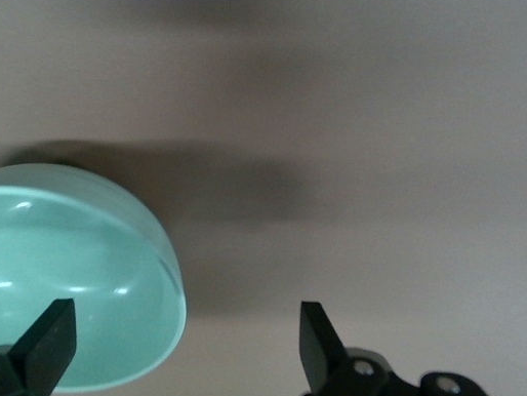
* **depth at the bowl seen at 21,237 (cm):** 22
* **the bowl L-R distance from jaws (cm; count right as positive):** -10
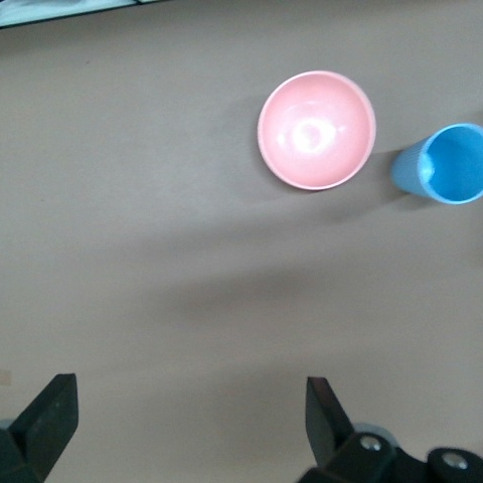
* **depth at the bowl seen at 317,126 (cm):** 49
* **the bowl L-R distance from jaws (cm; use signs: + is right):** +14
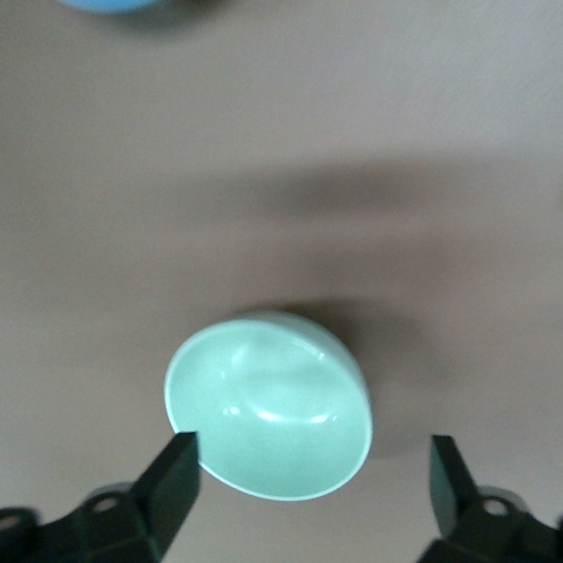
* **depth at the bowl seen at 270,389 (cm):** 31
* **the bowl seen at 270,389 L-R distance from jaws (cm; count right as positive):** -4
